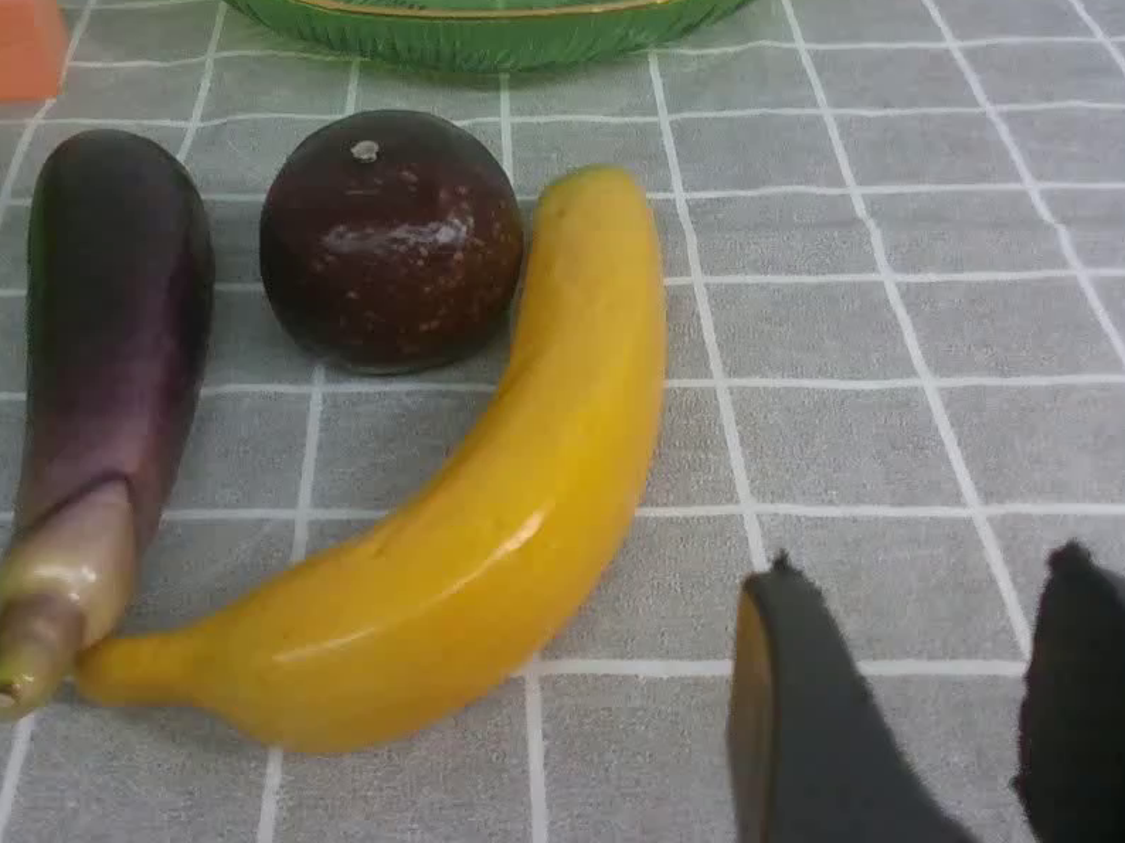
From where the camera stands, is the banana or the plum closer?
banana
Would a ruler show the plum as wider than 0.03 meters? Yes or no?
Yes
